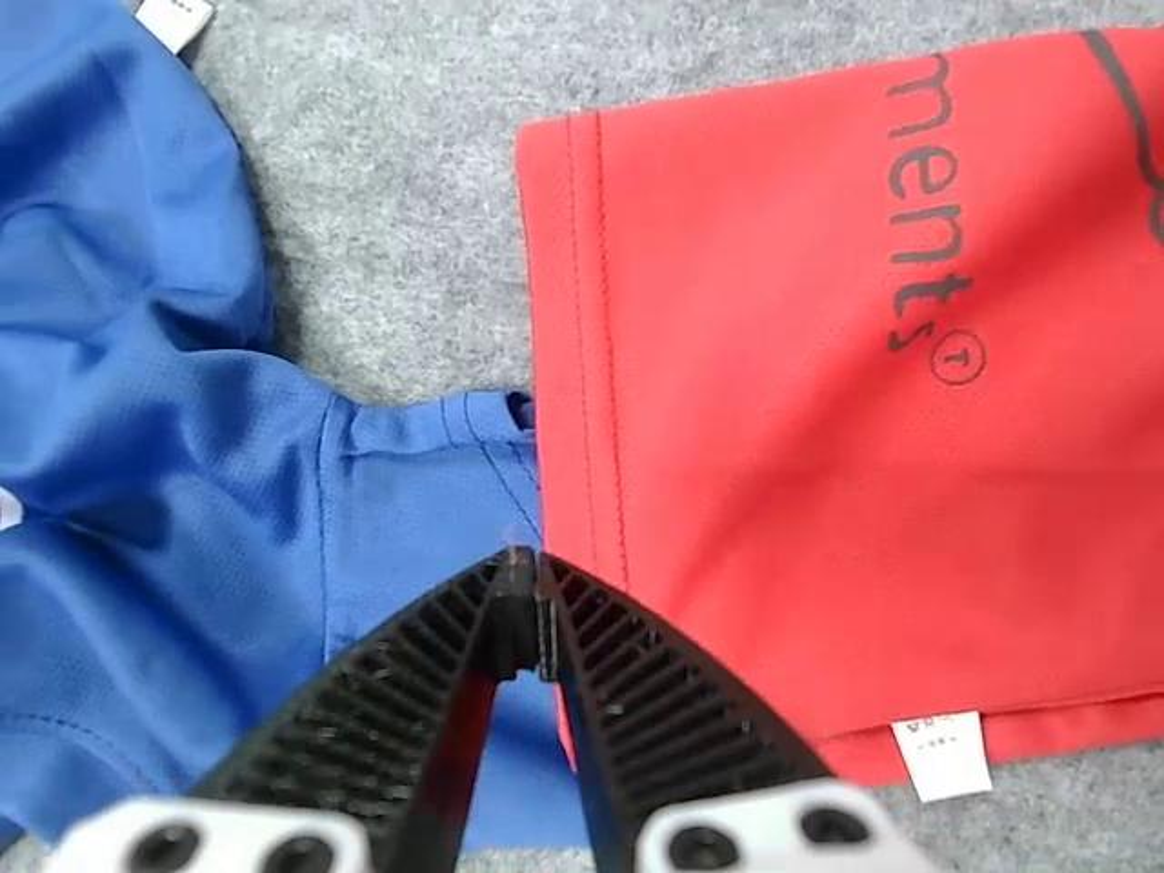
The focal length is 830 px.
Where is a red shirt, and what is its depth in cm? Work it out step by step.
Position in the image: (819, 366)
Edges: (838, 71), (889, 782)
Apparent span = √((889 - 838)² + (782 - 71)²) = 713 px
Actual span ≈ 14.8 cm
Distance from the camera = focal length × actual span / apparent span = 830 × 14.8 / 713 = 17.2 cm
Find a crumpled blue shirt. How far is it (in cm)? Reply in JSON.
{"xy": [146, 455], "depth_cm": 18.3}
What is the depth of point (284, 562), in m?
0.20
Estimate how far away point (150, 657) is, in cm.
17.3
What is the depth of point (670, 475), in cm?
17.1
